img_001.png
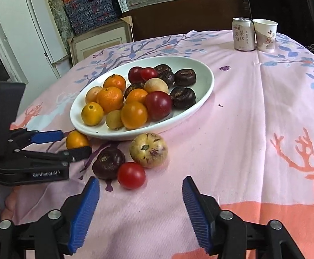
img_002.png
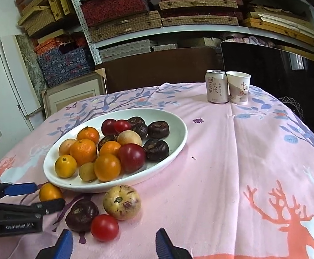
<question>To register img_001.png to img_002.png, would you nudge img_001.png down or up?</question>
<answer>down</answer>
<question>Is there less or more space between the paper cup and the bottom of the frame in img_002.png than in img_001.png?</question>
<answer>less</answer>
